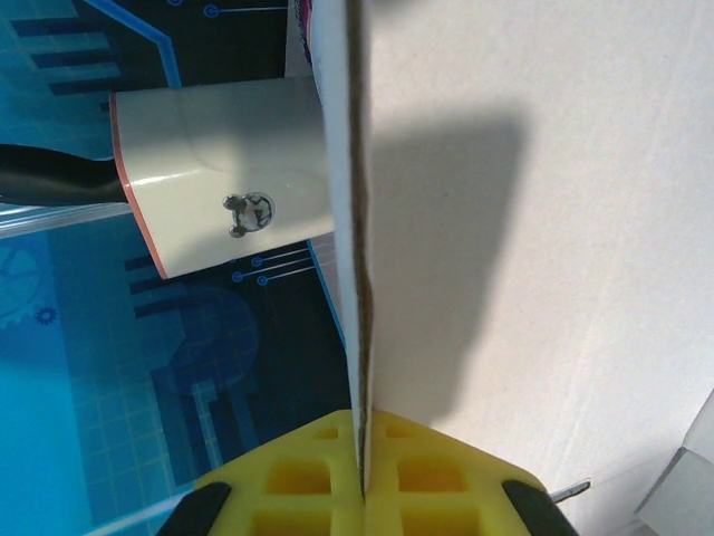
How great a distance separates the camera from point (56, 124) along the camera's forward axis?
1.959ft

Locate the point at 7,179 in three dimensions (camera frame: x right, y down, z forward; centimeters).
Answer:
(-27.2, -7.2, 33.4)

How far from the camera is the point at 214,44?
56.9 centimetres

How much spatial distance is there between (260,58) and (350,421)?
2.104 feet

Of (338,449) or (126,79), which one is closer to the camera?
(338,449)

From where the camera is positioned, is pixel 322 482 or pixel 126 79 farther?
pixel 126 79

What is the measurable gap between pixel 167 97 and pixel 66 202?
4.93 inches

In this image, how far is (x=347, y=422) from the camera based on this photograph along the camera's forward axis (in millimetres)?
82

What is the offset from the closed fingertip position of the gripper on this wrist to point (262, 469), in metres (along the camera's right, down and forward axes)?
(-0.016, -0.004, -0.025)

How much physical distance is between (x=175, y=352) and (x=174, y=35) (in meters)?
0.452

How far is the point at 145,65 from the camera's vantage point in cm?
56.3

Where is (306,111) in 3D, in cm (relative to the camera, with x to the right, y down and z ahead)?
(-4.4, -13.5, 36.3)

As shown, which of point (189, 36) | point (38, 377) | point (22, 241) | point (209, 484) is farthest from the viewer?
point (22, 241)

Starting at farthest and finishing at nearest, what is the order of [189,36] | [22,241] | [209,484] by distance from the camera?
[22,241], [189,36], [209,484]

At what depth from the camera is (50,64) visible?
51.9cm

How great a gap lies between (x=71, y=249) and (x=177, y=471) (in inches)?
15.72

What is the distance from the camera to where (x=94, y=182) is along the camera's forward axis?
1.186 feet

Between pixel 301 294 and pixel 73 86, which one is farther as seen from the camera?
pixel 301 294

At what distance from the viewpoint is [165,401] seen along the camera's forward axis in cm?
66.1

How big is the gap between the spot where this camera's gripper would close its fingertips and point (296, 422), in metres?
0.635

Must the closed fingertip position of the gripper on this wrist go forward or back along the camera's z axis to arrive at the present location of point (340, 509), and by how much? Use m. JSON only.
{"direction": "back", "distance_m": 0.035}

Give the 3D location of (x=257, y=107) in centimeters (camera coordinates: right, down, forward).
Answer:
(-8.3, -13.5, 35.7)

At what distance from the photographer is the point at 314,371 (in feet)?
2.369

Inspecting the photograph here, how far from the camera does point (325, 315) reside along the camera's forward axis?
0.762m

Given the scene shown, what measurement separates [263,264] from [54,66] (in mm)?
397

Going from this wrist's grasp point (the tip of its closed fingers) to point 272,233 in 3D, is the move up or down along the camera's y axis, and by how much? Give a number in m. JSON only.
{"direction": "up", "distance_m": 0.069}

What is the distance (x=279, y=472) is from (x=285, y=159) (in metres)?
0.305
